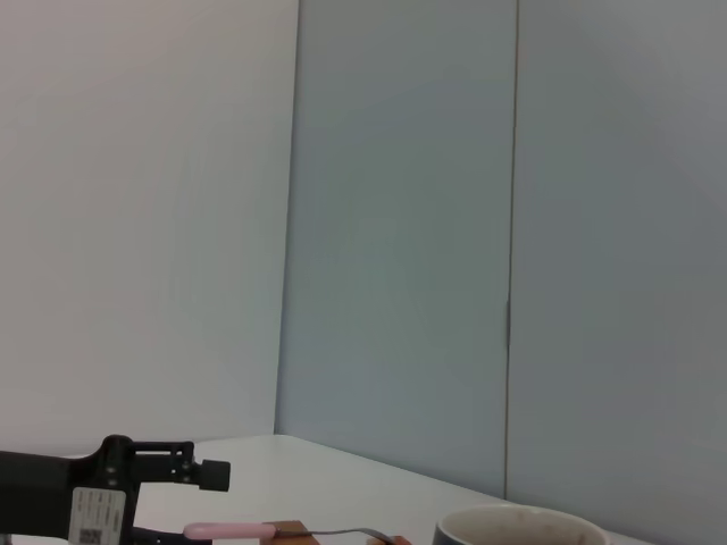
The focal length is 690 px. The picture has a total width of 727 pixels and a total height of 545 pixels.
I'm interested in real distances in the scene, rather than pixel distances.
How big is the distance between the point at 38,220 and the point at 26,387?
0.607 ft

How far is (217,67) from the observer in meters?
0.943

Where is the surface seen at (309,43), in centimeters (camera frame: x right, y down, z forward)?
(-9.1, -34.2, 102.5)

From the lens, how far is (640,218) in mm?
607

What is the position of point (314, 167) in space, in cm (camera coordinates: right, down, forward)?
(-8.2, -15.3, 98.7)

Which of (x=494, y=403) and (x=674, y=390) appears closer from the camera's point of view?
(x=674, y=390)

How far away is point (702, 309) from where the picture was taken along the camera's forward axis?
1.836ft

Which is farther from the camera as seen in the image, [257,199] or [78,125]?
[257,199]

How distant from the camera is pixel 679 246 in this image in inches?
22.76

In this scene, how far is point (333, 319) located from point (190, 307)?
18.8cm

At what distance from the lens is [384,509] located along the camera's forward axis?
2.089 feet

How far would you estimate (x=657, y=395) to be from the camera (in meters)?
0.581

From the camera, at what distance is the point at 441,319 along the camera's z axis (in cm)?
77.4

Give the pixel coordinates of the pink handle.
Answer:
(228, 529)

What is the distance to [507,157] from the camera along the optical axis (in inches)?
28.52

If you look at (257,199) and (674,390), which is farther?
(257,199)

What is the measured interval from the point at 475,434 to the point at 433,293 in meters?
0.164

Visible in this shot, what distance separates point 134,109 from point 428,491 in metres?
0.571
